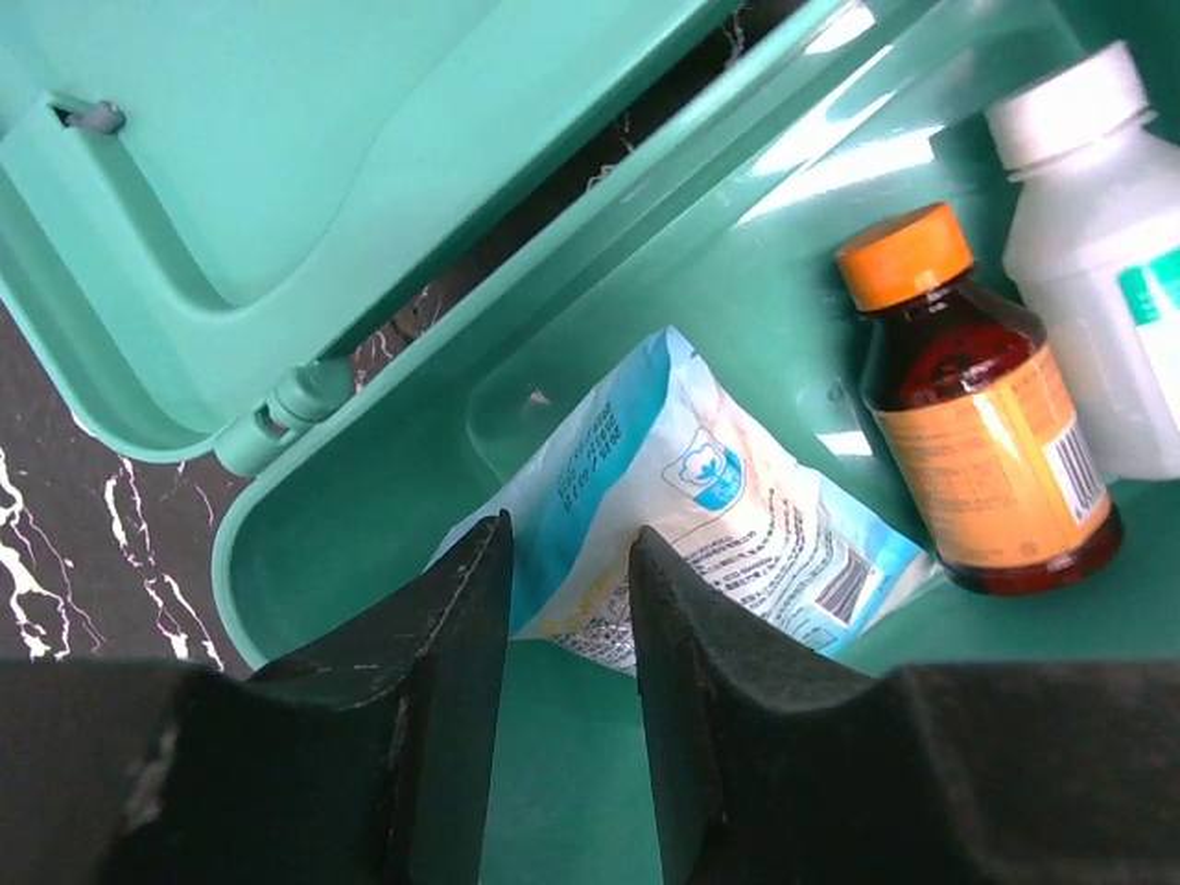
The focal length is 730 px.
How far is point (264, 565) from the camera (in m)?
0.129
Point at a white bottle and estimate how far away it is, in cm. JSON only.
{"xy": [1092, 257], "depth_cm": 16.0}
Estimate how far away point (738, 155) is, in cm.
19.8
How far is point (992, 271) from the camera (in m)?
0.196
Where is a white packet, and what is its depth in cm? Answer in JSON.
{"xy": [657, 450], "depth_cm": 13.1}
